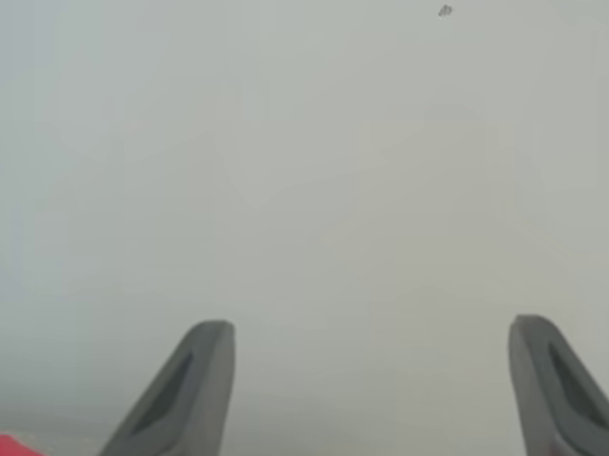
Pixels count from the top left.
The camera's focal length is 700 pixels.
**Question:** How far is the wall at (397,41) from me, looking through this camera? Report lengths in inches.
**Answer:** 14.4

**Question:** How far apart are the point at (410,397) and the wall at (397,41) in real space, point to point? Report lengths in inches.
**Answer:** 9.5

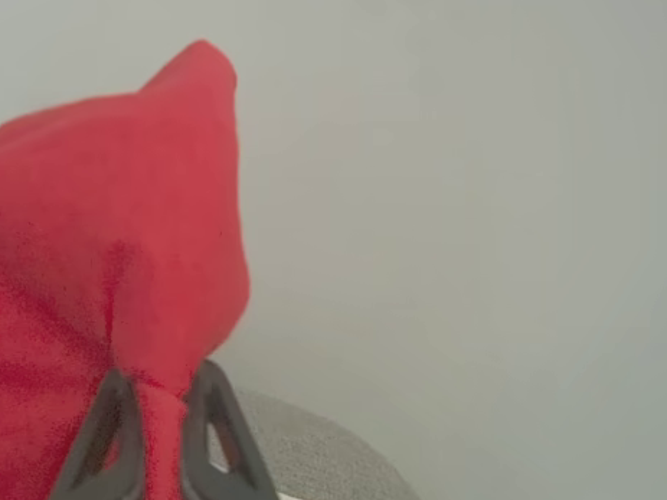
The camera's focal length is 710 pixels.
**Question:** How far is the point at (562,188) from me, looking through this camera? Report lengths in inches.
**Answer:** 17.3

**Question:** How far apart are the point at (611,91) and the point at (342,237) in real space, point to point? Report lengths in inches.
**Answer:** 6.1

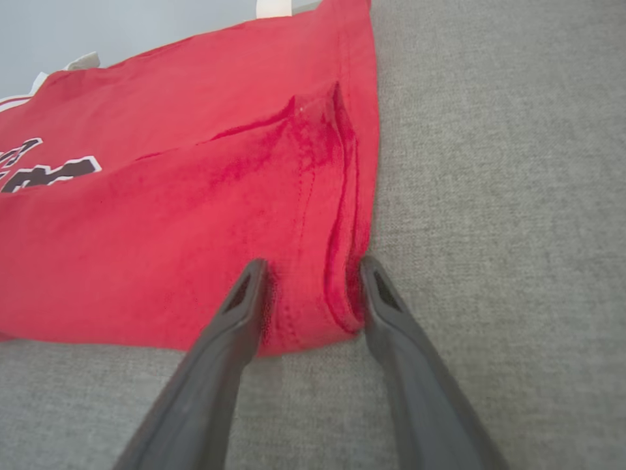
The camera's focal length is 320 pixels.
**Question:** How far is the point at (88,190) from me, looking through this camera? Report lengths in inches.
**Answer:** 6.0

**Question:** How far apart are the point at (497,119) and the bunched hem at (313,293) in real space, point to point? Report lengths in inches.
**Answer:** 3.8

